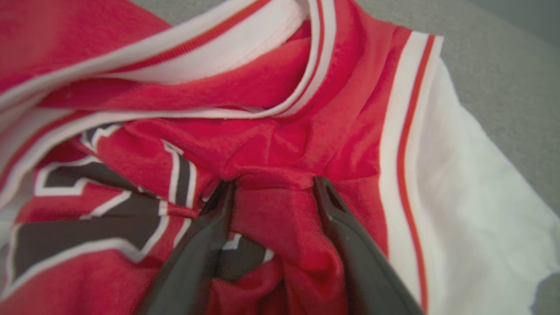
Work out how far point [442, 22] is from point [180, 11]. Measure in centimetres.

17.3 cm

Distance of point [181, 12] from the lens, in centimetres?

12.7 cm

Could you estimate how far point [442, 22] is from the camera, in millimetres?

143 mm

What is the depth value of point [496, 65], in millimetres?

134 mm

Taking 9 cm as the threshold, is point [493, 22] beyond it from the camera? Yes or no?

yes

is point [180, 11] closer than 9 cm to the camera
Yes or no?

no

